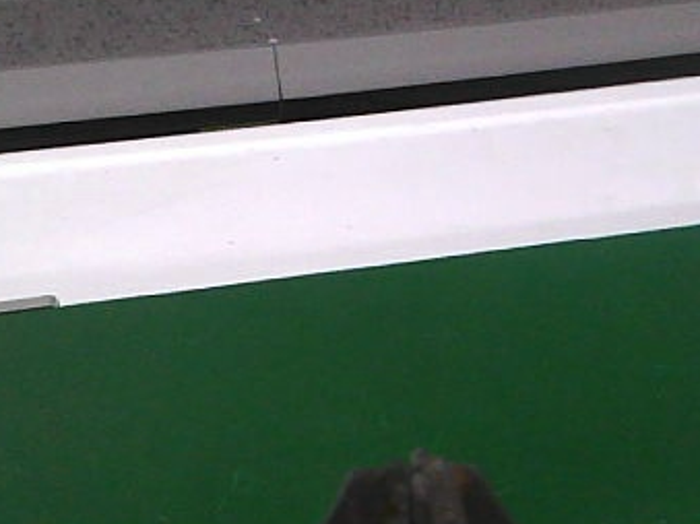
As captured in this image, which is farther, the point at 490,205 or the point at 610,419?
the point at 490,205

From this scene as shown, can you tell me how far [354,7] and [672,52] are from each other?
0.194m

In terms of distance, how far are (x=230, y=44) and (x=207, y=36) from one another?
0.012 metres

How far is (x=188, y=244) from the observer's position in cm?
51.3

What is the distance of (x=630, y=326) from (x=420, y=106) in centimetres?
23.2

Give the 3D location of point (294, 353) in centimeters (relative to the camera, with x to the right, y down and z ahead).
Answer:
(-2.1, 3.5, 38.7)

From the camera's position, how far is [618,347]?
1.252 feet

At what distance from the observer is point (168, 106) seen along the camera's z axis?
0.564 metres

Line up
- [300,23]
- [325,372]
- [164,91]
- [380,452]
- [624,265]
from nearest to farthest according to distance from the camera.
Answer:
1. [380,452]
2. [325,372]
3. [624,265]
4. [300,23]
5. [164,91]

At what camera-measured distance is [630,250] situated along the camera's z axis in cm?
41.3

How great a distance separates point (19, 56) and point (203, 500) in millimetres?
268

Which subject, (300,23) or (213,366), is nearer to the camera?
(213,366)

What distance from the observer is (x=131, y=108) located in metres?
0.562

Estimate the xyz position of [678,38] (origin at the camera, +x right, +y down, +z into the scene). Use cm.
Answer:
(18.5, -12.6, 57.2)

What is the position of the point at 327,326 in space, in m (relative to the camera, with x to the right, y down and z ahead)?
(-0.009, 0.025, 0.395)

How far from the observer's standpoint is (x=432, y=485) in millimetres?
104

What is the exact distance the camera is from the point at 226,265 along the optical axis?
0.505 meters

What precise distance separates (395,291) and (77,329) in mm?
124

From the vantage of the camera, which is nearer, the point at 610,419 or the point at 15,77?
the point at 610,419

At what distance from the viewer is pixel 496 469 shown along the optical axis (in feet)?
1.151

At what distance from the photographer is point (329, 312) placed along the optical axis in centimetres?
39.9

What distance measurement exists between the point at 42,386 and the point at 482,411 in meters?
0.163

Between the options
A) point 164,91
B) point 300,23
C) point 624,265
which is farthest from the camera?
point 164,91
